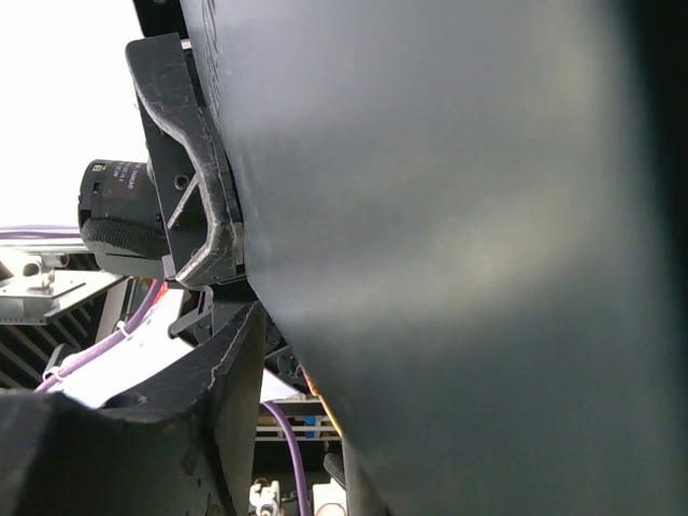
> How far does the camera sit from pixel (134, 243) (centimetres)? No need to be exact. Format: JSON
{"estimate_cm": 26}
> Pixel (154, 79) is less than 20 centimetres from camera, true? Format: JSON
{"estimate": true}
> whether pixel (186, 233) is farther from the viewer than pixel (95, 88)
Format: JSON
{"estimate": false}
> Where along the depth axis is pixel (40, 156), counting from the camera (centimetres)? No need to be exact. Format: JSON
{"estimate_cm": 58}
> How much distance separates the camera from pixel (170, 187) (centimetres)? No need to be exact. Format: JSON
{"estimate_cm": 18}
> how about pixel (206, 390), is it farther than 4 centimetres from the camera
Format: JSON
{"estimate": true}
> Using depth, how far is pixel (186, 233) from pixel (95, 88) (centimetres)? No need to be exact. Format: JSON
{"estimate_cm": 45}
